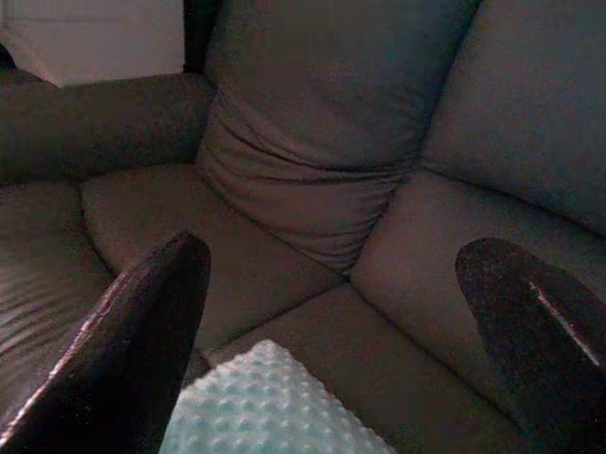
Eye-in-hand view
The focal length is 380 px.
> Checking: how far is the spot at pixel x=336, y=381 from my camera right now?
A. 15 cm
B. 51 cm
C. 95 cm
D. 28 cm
B
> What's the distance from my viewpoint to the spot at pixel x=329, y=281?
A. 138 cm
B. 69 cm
B
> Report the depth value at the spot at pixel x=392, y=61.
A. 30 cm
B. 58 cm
B
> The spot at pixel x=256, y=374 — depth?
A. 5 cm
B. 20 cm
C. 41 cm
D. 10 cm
C
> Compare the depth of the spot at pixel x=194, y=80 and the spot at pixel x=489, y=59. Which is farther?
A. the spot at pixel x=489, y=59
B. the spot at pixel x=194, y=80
B
